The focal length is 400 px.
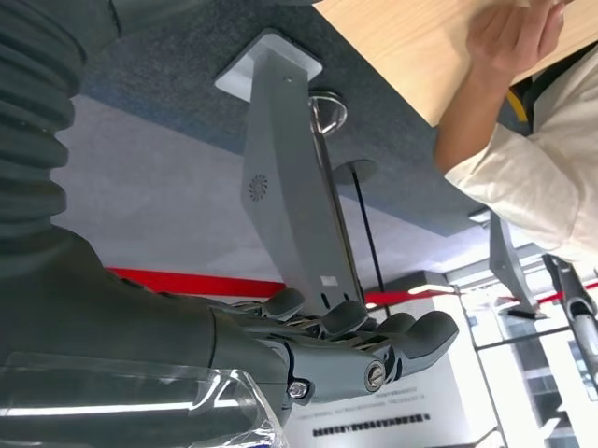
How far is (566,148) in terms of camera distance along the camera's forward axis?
67.8 centimetres

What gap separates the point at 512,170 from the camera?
650 millimetres

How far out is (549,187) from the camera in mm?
647

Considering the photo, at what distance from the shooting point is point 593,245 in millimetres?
642

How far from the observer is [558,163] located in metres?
0.677

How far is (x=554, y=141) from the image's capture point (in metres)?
0.696
